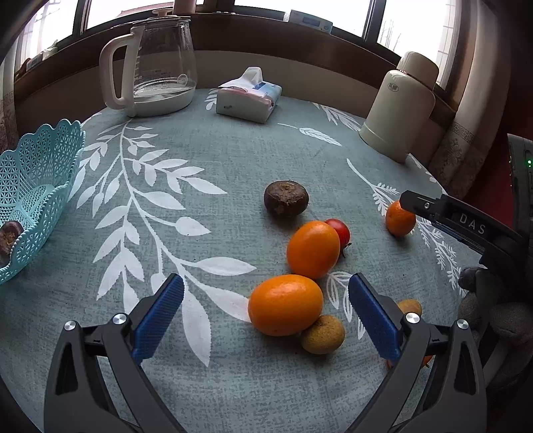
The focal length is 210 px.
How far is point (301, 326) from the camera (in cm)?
10.3
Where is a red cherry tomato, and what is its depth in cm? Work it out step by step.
Position in the image: (343, 227)
Opposite edges: (332, 218), (348, 245)
Size in the image = √((348 − 332)² + (245 − 218)²) = 31 px
True size ≈ 2.6 cm
Distance from the camera = focal length × true size ÷ size in the image = 210 × 2.6 ÷ 31 = 17.6 cm
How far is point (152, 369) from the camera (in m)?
0.082
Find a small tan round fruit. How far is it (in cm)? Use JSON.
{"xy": [322, 337], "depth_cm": 10.1}
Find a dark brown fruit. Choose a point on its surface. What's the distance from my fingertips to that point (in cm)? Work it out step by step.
Where the fingertips would meet: at (264, 271), depth ≈ 13.1 cm
Dark brown fruit: at (285, 197), depth ≈ 17.1 cm
Forward = object depth − fingertip depth = 17.1 − 13.1 = 4.0 cm
Right of the fingertips ≈ 1.8 cm
Down from the fingertips ≈ -5.2 cm
Straight-line distance = √(forward² + right² + down²) = √(4.0² + 1.8² + (-5.2)²) = 6.8 cm
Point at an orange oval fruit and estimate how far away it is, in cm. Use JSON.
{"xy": [285, 304], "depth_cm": 10.0}
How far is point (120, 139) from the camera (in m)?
0.219
